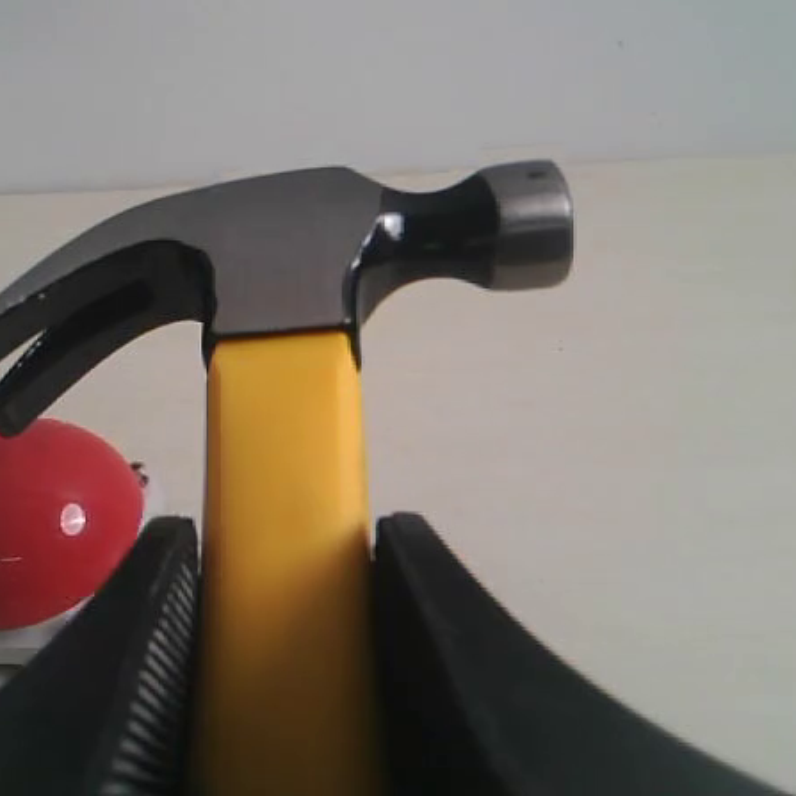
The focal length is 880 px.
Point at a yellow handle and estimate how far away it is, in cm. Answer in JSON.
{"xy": [285, 706], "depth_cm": 8.9}
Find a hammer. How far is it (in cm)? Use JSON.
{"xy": [282, 260], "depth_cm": 11.9}
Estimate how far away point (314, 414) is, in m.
0.10
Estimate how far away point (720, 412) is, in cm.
41.0
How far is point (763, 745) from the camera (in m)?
0.30
